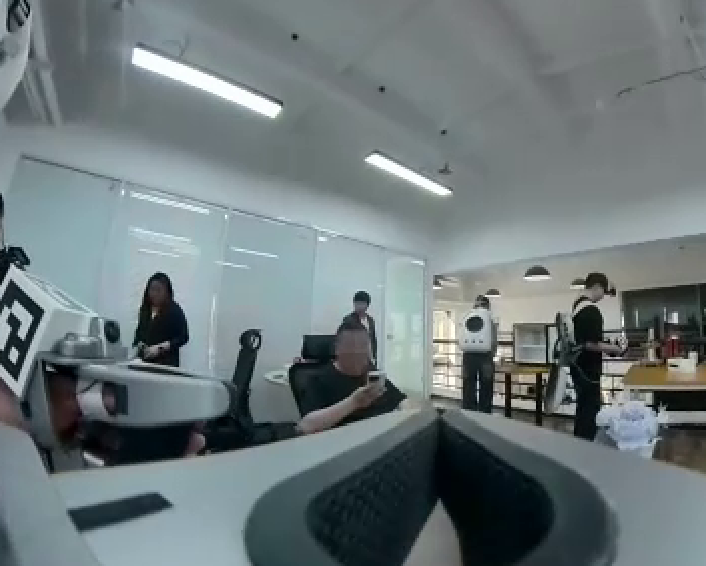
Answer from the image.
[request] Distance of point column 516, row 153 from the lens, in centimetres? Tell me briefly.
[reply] Point column 516, row 153 has a depth from the camera of 368.0 cm.
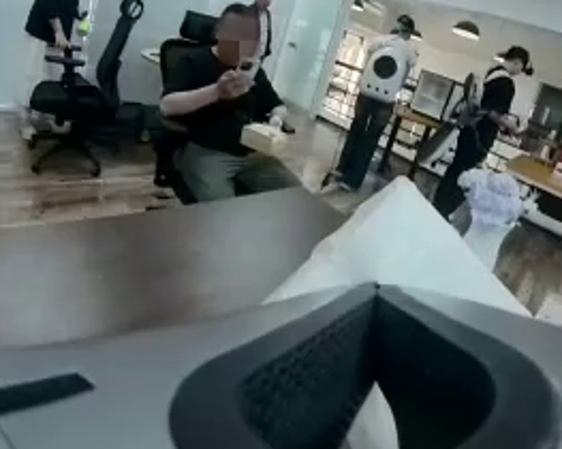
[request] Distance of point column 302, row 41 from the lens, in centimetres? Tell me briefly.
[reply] Point column 302, row 41 has a depth from the camera of 397.2 cm.
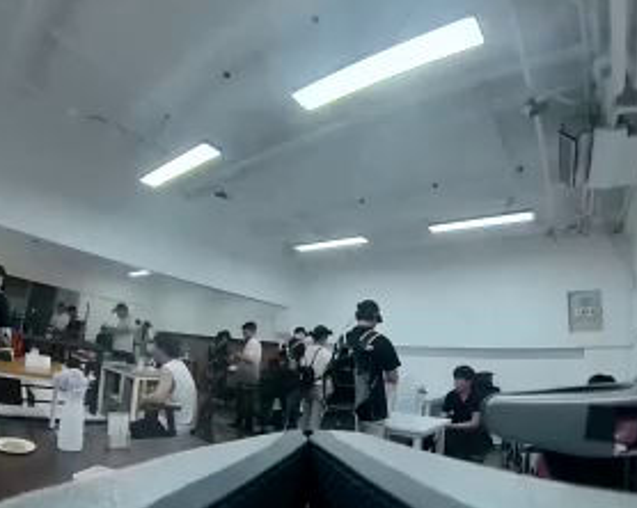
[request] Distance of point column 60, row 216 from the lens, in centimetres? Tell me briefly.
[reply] Point column 60, row 216 has a depth from the camera of 367.0 cm.
